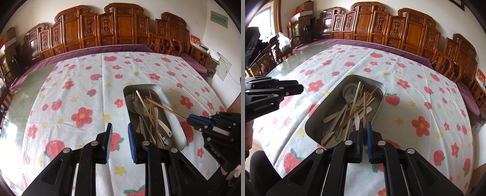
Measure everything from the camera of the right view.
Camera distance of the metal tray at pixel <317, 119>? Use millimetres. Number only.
196
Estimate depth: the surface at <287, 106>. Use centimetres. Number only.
24
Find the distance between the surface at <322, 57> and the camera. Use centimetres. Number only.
47
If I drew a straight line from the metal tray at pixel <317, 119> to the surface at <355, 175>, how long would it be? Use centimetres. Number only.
15
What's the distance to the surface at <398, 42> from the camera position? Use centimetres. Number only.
97
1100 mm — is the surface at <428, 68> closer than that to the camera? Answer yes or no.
yes
